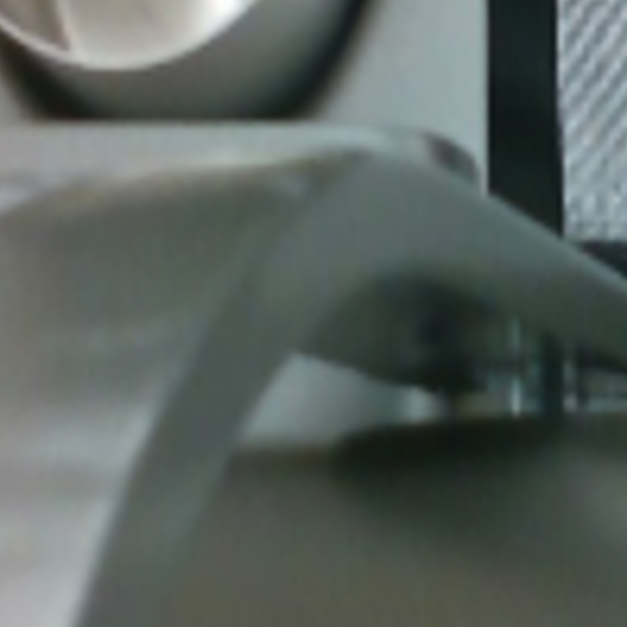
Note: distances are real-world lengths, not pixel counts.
Prompt: Tell me the distance between the point at 566,503 and the point at 471,22. Reply in plain English.
Response: Going straight from the point at 566,503 to the point at 471,22 covers 0.215 meters.

Prompt: Give the 3D distance separating the point at 459,573 and the point at 528,617. Reply in plain English.
Response: Taking depth into account, the point at 459,573 and the point at 528,617 are 0.008 meters apart.

Prompt: How much distance separates the camera from the point at 459,573? Reply in plain English.
Response: Along the camera's viewing axis, the point at 459,573 is 0.139 meters out.

Prompt: Who's farther from the camera here, the point at 566,503 or the point at 522,155? Reply in plain English.
Response: Out of the point at 566,503 and the point at 522,155, the one further from the camera is the point at 522,155.

Prompt: How much farther into the scene does the point at 440,53 lie than the point at 528,617? Reply in plain English.
Response: How much farther the point at 440,53 is than the point at 528,617 from the camera: 0.210 meters.

